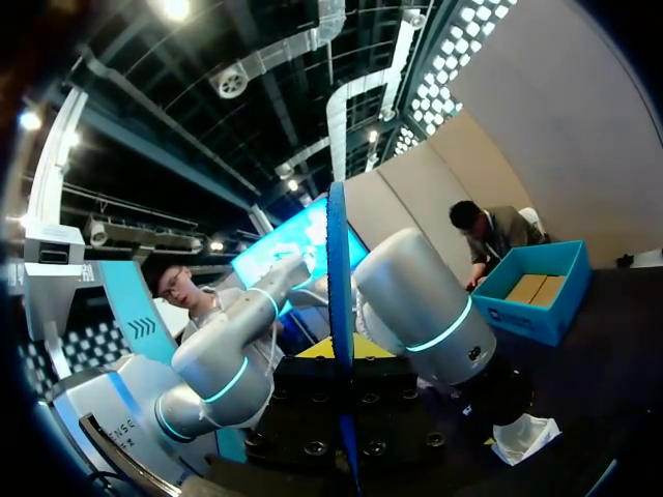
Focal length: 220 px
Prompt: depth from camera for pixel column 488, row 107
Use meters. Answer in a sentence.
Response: I'd say 1.00 m.

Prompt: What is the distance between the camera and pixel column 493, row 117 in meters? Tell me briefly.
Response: 1.02 m.

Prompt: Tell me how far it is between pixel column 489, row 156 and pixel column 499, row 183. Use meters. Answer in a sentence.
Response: It's about 0.30 m.

